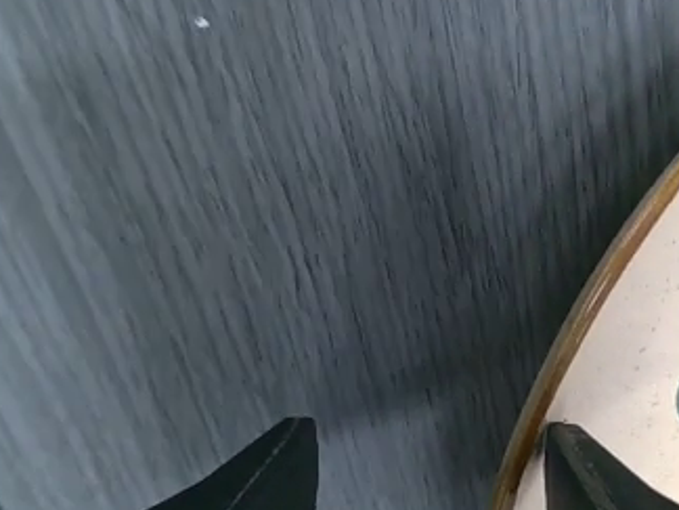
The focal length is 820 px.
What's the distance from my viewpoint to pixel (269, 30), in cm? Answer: 13.0
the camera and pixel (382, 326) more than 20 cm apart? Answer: no
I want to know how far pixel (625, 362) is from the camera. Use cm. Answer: 15.3
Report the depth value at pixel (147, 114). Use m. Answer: 0.131
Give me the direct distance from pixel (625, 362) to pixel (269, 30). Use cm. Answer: 8.8
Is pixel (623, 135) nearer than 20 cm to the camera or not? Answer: yes
